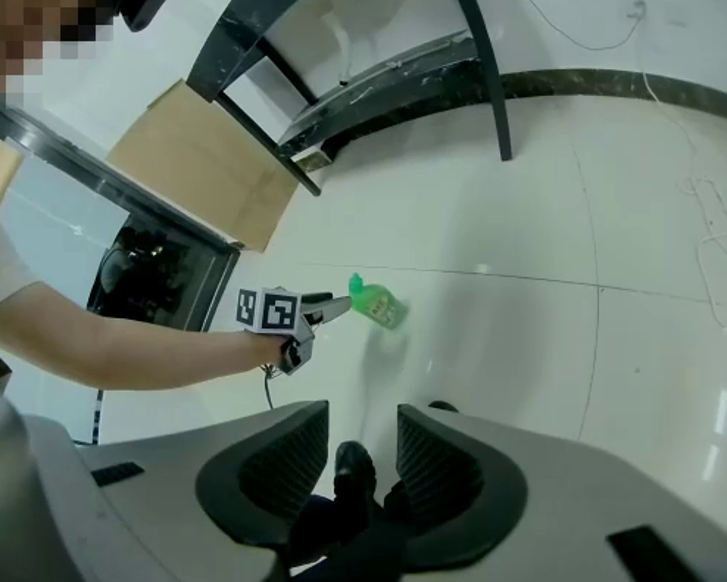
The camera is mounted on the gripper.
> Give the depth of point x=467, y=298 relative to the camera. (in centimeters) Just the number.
53.4
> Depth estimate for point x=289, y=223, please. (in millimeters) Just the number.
1223
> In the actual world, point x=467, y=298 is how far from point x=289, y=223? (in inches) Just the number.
41.6
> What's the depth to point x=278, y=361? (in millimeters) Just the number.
367
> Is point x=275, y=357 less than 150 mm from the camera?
no
